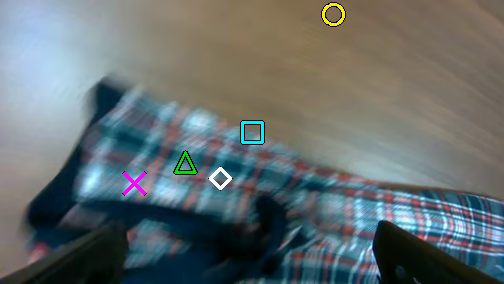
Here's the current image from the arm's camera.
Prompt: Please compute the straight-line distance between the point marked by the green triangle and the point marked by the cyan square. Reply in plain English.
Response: Taking depth into account, the point marked by the green triangle and the point marked by the cyan square are 70mm apart.

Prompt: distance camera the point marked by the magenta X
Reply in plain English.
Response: The z-distance from the camera to the point marked by the magenta X is 222mm.

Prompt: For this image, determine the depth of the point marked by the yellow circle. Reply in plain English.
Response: The point marked by the yellow circle is at a depth of 265mm.

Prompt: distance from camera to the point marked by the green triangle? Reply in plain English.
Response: Measured from the camera, the point marked by the green triangle is 235mm away.

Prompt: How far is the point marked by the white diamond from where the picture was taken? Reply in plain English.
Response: The camera is separated from the point marked by the white diamond by 247mm.

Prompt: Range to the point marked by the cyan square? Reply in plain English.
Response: The distance from the camera to the point marked by the cyan square comes out to 252mm.

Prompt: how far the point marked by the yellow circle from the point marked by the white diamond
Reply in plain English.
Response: Measured point to point, the point marked by the yellow circle and the point marked by the white diamond are 205mm apart.

